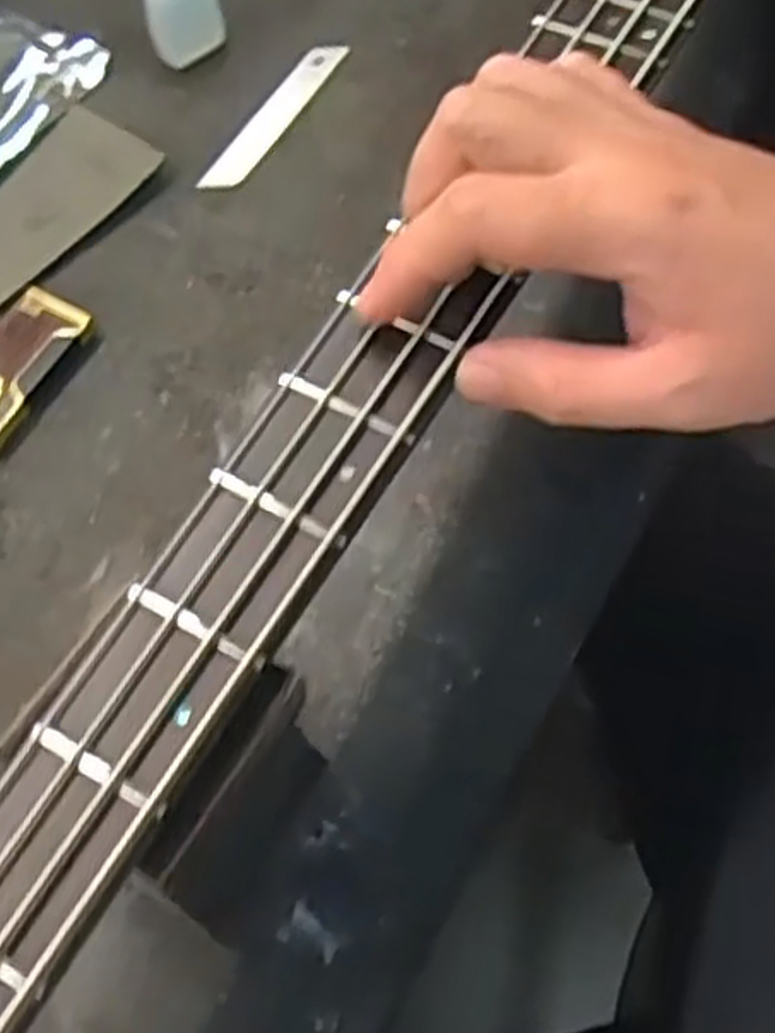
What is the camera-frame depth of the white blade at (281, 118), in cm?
52.8
